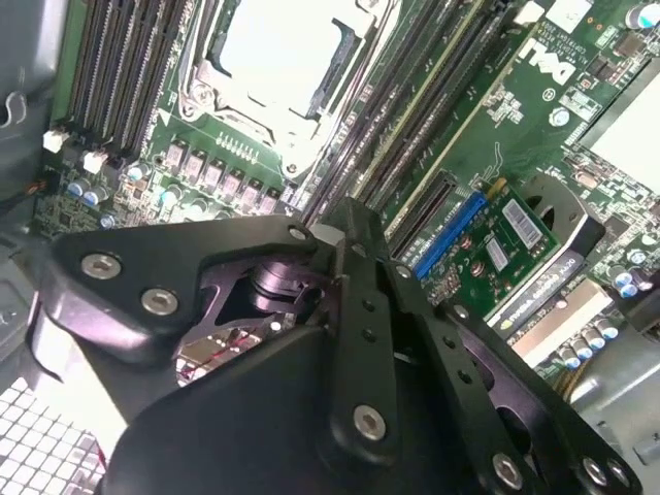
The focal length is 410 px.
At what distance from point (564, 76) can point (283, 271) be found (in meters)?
0.150

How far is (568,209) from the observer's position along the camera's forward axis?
0.142 meters

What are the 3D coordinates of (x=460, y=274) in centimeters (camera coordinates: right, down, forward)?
(5.8, 1.3, 18.1)

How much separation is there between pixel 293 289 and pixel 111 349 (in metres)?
0.056

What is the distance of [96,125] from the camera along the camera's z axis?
198 millimetres

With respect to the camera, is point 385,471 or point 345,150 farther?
point 345,150

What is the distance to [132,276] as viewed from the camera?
2.92 inches

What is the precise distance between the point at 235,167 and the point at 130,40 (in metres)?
0.072

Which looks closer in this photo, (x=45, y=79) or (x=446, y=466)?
(x=446, y=466)

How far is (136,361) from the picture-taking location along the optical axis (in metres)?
0.069

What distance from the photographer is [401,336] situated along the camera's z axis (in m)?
0.109

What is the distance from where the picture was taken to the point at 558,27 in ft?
0.538

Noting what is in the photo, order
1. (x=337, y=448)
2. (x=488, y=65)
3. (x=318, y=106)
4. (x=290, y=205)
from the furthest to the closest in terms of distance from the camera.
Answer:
(x=290, y=205) → (x=318, y=106) → (x=488, y=65) → (x=337, y=448)

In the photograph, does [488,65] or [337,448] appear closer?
[337,448]

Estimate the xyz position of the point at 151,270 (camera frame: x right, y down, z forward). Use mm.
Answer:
(-34, 5, 78)

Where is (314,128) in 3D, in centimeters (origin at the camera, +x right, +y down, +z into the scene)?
(-0.7, -5.3, 18.8)

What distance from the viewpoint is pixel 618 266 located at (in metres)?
0.212

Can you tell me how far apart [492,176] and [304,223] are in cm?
9.6

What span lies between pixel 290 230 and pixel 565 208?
9.9cm

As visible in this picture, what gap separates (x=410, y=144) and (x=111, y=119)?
0.476 feet

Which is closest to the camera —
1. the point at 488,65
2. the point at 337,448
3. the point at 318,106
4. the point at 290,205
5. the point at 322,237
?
the point at 337,448

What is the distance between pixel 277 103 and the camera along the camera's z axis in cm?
18.4

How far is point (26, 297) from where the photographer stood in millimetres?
193
